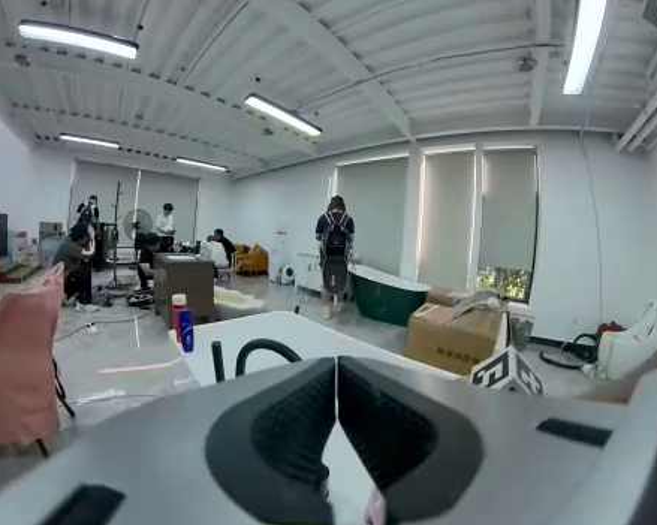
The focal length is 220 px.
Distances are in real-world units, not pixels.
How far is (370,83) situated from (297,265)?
323.5 cm

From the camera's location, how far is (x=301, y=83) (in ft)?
7.370

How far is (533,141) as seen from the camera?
7.061ft

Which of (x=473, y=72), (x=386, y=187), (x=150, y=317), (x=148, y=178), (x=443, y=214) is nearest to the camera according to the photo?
(x=473, y=72)

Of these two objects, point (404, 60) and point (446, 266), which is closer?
point (404, 60)

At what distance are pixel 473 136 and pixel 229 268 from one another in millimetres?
4926

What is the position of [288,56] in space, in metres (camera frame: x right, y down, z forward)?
(-0.429, -2.118, 1.787)

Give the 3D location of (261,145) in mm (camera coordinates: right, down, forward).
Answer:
(-1397, -2392, 4203)

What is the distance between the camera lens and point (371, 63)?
1836 mm

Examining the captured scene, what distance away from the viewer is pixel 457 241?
3.034m

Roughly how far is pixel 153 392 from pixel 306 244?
3.786m

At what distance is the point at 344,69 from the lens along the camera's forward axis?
1.753 m

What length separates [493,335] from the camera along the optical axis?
1.424 metres

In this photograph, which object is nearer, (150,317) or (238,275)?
(150,317)

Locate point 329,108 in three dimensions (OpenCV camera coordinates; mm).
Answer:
(13, -2208, 2825)

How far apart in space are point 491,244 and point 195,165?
595.0 centimetres

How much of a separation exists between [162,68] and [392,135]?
332.4cm

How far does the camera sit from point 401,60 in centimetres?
171.6

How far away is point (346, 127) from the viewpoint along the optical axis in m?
3.381

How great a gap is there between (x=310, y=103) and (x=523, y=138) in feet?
9.827

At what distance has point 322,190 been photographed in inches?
172.29

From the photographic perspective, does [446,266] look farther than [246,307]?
Yes

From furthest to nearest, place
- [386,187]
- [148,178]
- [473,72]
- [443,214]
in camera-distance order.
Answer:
[148,178] → [386,187] → [443,214] → [473,72]
